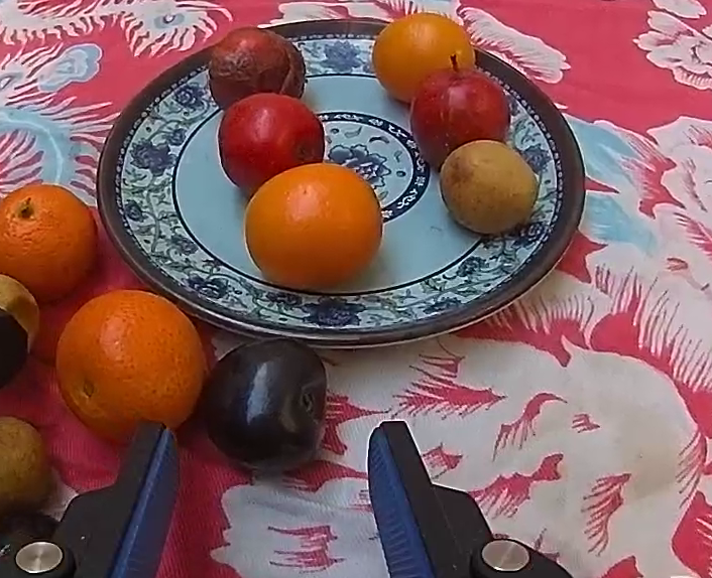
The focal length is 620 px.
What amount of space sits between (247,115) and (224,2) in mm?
147

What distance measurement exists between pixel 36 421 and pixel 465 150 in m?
0.13

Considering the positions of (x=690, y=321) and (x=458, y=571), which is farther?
(x=690, y=321)

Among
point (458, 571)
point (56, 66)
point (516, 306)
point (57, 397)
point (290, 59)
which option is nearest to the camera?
point (458, 571)

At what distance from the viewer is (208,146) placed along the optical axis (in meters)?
0.20

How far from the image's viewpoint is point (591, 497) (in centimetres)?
13.1

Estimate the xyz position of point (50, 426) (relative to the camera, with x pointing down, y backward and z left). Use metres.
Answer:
(0.035, -0.138, 0.075)

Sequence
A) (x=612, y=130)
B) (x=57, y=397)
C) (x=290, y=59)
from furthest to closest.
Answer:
1. (x=612, y=130)
2. (x=290, y=59)
3. (x=57, y=397)

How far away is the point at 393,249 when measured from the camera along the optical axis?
0.567 ft

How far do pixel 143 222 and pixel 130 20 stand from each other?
15.3cm

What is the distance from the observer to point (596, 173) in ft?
0.66

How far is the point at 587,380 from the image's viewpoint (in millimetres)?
151

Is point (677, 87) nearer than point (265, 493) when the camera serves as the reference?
No

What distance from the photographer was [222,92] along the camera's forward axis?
0.19 metres

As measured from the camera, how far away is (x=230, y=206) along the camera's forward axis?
0.18 metres

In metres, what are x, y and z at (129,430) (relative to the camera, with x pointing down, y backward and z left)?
(0.030, -0.122, 0.047)

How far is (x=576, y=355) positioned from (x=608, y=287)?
1.07 inches

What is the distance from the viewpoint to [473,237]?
176 mm

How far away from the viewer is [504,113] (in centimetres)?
17.7

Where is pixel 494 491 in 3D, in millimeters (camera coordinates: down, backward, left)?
(46, -134, -32)

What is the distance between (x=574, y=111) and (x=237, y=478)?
0.18 m

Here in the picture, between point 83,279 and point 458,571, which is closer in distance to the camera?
point 458,571

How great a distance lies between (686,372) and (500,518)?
6.9 centimetres
